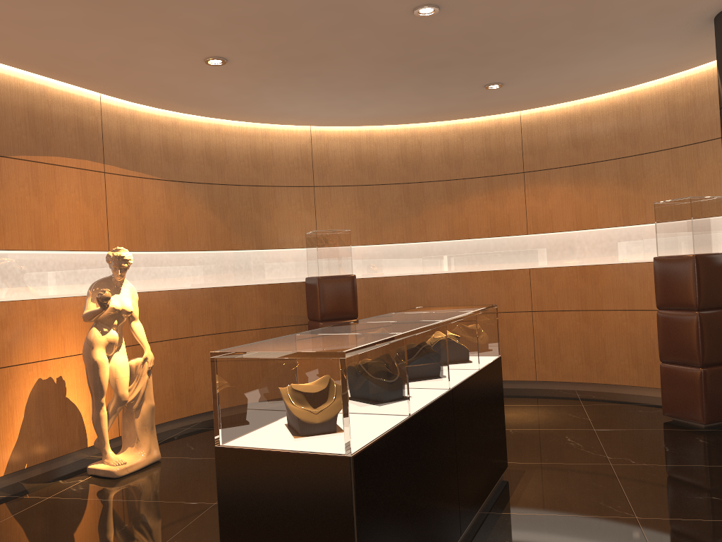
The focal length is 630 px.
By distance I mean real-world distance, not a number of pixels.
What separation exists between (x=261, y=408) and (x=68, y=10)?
316cm

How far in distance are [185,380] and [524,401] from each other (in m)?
3.67

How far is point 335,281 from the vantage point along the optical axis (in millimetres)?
6778

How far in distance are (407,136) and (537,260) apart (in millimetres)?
2204

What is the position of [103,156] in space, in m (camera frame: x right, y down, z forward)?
(-2.43, -1.08, 5.92)

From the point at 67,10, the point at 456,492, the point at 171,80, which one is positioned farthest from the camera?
the point at 171,80

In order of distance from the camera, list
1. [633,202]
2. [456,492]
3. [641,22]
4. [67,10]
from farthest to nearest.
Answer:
1. [633,202]
2. [641,22]
3. [67,10]
4. [456,492]

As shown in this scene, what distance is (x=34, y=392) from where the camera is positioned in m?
5.11

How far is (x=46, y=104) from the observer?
5371 millimetres

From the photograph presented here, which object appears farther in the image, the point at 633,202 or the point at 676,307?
the point at 633,202

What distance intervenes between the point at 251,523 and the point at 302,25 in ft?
11.3

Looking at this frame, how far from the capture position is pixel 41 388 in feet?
17.0

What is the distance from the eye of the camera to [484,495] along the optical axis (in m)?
3.85

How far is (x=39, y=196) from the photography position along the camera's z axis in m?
5.26

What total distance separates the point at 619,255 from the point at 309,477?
5585 mm

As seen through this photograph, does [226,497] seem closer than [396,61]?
Yes

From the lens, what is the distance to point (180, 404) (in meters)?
6.55

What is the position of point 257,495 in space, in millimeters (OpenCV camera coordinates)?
(-399, 858, 2396)

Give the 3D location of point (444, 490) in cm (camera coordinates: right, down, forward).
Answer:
(42, 111, 315)

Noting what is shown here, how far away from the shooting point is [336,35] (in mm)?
4735

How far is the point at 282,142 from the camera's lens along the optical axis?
748cm

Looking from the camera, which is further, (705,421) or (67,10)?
(705,421)

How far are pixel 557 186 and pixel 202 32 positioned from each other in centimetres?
447
